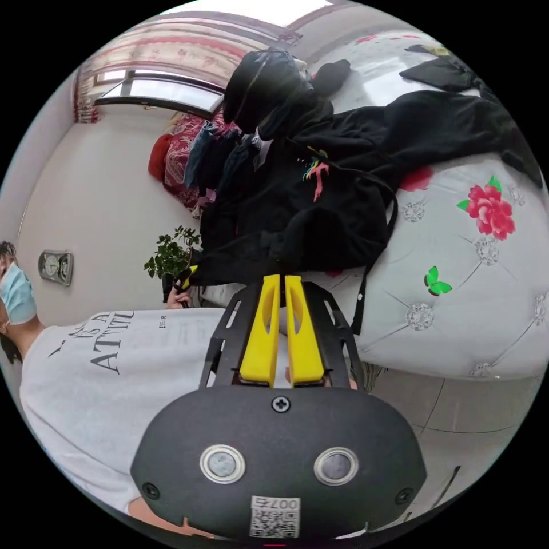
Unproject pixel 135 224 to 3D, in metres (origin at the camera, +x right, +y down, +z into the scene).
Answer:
(-1.437, -0.574, 1.222)

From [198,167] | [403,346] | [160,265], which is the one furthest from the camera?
[160,265]

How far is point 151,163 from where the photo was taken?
3.690 feet

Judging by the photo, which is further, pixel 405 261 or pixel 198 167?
pixel 198 167

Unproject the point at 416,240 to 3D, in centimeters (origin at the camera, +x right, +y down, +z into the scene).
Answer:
(21.8, -6.1, 18.3)

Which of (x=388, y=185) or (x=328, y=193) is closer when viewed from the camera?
(x=388, y=185)

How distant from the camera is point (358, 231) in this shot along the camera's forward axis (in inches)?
10.03

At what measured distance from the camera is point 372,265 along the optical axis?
0.782ft

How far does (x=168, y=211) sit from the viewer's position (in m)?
1.435

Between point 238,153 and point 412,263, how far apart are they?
0.938 metres

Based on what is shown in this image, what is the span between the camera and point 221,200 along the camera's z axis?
2.945 feet

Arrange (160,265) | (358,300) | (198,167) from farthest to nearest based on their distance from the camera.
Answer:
(160,265)
(198,167)
(358,300)

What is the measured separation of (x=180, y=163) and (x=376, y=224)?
1.534 m

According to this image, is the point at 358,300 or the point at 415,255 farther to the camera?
the point at 358,300

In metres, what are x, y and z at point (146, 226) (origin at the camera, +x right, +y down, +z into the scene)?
(-1.337, -0.561, 1.298)

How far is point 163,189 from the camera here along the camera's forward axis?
1.368m

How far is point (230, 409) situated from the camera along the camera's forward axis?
41 mm

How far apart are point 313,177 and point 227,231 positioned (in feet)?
1.969

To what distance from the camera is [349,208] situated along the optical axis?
0.273m

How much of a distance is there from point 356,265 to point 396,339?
0.455ft

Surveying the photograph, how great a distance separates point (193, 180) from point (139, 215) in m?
1.020

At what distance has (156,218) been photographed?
53.53 inches

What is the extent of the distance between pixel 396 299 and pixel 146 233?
1.943 m
